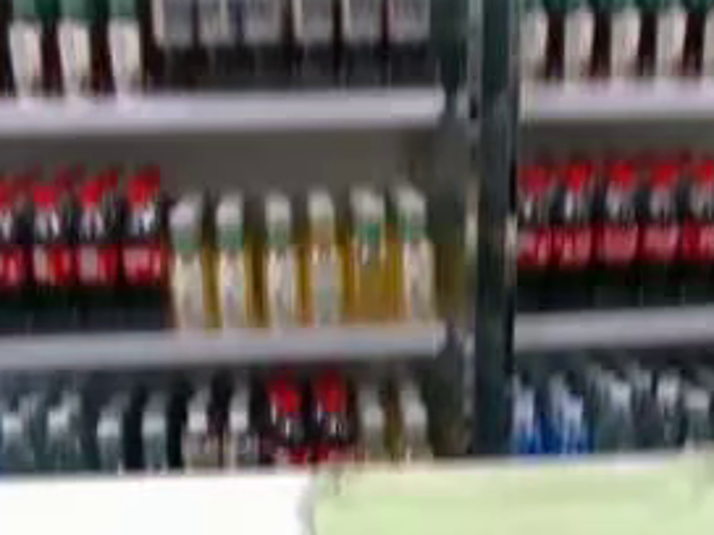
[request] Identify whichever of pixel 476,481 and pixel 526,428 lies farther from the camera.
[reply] Pixel 526,428
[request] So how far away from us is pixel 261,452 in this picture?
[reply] 1.39 metres
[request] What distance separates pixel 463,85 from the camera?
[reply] 1.27 metres
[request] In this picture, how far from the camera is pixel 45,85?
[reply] 1.34 metres
